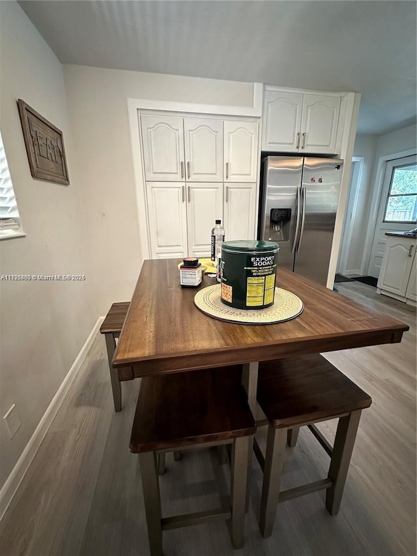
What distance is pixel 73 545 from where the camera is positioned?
0.90 meters

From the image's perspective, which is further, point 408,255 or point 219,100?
point 408,255

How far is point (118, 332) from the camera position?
1.38 meters

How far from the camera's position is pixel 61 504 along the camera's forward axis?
1.03m

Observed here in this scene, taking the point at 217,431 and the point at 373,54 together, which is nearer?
the point at 217,431

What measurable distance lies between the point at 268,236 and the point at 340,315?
2086mm

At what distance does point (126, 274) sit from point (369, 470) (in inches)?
97.6

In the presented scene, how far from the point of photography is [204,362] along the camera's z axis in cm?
57

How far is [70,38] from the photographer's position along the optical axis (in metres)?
1.72

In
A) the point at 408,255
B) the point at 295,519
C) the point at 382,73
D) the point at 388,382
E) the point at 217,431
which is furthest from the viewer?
the point at 408,255

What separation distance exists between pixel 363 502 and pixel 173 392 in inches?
41.1

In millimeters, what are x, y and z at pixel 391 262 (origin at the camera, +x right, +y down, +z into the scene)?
(2674, -229, 3361)

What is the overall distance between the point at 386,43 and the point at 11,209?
293 cm

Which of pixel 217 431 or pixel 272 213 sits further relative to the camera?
pixel 272 213

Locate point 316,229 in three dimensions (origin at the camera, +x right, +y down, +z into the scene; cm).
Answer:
(133, -59, 281)

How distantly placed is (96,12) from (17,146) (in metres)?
1.05

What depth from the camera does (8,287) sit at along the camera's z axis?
117cm

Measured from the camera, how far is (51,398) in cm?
148

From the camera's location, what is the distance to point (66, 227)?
1929 millimetres

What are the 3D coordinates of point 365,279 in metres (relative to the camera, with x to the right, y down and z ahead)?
(2.94, 0.02, 4.31)

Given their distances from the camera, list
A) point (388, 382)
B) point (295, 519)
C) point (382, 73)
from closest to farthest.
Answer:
point (295, 519) → point (388, 382) → point (382, 73)

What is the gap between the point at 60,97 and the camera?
1.98 meters

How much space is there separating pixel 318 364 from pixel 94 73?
9.58 feet
